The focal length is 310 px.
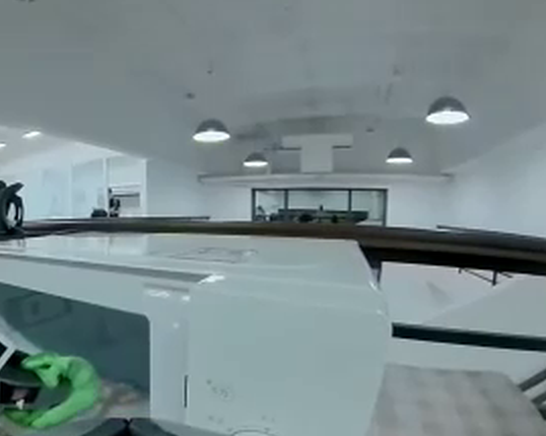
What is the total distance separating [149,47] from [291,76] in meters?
2.395

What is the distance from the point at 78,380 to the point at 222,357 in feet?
0.846

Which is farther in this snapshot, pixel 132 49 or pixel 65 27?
pixel 132 49

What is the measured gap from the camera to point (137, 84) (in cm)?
460.0

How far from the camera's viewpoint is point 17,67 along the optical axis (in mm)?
2602

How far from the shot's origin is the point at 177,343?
16.4 centimetres

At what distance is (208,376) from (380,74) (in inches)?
235.51

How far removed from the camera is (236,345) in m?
0.125

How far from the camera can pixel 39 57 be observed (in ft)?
9.315

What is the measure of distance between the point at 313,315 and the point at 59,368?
0.879 feet

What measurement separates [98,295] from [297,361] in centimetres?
13.7

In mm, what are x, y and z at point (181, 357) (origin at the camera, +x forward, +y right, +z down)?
(162, -48, 81)

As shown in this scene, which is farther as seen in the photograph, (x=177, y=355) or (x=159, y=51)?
(x=159, y=51)

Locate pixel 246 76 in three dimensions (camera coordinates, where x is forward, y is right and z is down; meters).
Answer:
(5.267, -0.318, -2.397)

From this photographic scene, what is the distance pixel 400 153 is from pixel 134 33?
5.118 m

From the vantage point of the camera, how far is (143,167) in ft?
19.425

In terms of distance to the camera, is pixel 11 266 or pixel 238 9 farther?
pixel 238 9

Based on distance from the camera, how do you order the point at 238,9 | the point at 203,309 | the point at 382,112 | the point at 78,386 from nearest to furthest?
the point at 203,309 → the point at 78,386 → the point at 238,9 → the point at 382,112

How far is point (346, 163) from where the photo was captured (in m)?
7.702

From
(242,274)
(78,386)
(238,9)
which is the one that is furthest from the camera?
(238,9)

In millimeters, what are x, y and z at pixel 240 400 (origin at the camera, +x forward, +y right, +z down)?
(124, -9, 79)

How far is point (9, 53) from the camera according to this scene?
244.7cm

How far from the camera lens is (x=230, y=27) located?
4005mm
